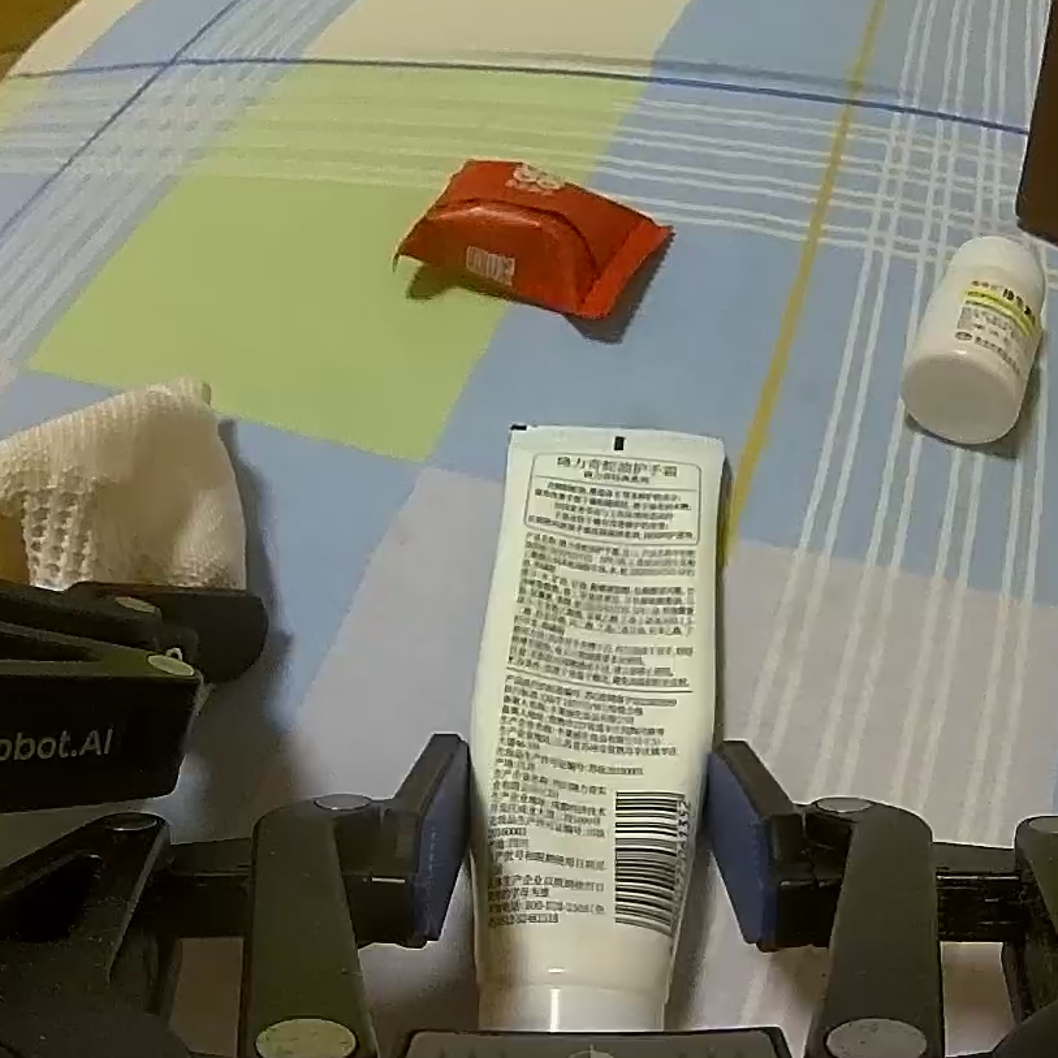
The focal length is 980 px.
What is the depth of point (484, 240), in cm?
23.8
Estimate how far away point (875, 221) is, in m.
0.252
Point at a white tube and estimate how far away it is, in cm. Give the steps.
Position in the image: (595, 660)
Endpoints: (472, 724), (711, 737)
Apparent span = sqrt((711 - 472)^2 + (737 - 724)^2) = 239 px
Actual span ≈ 3.6 cm
Depth = focal length * actual span / apparent span = 980 * 3.6 / 239 = 14.8 cm
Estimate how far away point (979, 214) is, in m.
0.251
